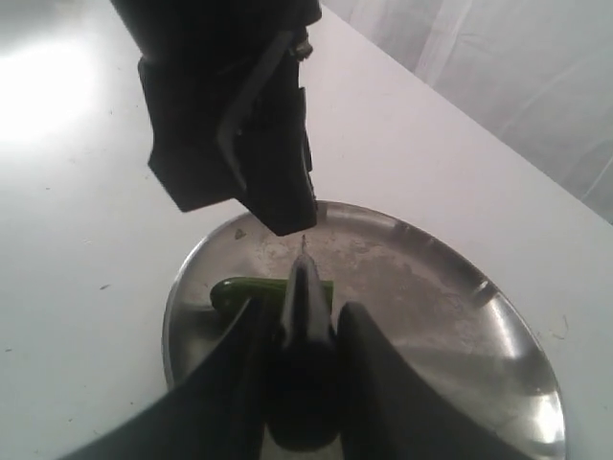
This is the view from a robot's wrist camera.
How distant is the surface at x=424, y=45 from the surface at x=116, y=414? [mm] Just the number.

745

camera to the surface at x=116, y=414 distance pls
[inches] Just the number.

9.5

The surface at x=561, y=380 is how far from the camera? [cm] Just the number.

33.9

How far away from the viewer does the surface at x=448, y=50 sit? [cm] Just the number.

77.3

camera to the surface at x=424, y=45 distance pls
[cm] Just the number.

80.6

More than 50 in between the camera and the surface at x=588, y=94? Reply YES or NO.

NO.

